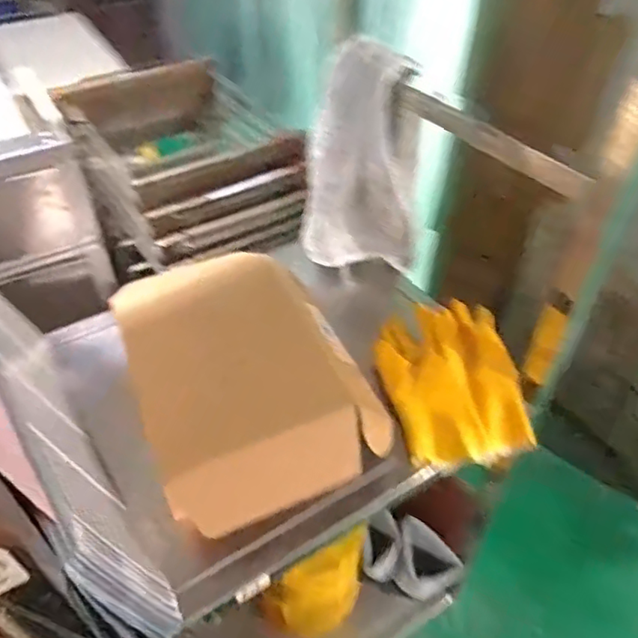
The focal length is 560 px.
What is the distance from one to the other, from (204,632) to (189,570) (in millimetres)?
548

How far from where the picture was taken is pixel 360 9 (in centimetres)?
170.2

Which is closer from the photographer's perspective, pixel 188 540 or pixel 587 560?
pixel 188 540

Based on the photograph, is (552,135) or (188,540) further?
(552,135)

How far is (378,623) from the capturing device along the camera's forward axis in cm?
128.9

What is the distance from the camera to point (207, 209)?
114.5cm

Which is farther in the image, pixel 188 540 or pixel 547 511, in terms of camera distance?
pixel 547 511

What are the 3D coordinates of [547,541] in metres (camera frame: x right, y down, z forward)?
(0.661, 0.641, 1.624)

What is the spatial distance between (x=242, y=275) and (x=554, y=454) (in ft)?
4.09

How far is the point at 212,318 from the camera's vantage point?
34.27 inches

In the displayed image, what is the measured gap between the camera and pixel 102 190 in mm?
1372

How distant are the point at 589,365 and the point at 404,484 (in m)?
0.99

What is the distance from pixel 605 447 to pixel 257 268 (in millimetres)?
1224

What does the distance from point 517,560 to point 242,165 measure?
1.37 m

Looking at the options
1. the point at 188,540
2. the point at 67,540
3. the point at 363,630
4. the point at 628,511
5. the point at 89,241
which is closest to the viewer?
the point at 67,540

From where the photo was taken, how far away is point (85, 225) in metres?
0.96

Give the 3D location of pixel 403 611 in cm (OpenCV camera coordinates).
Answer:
(19.3, 66.9, 128.5)

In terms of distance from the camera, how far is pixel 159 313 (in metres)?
0.85

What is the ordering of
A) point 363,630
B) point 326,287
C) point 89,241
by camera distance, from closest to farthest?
point 89,241
point 326,287
point 363,630

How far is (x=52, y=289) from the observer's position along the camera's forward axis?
1002 millimetres

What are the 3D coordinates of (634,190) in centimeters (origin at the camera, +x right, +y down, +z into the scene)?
(74.7, -30.4, 133.1)

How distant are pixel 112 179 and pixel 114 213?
0.08m

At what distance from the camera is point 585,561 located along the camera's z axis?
159.7cm
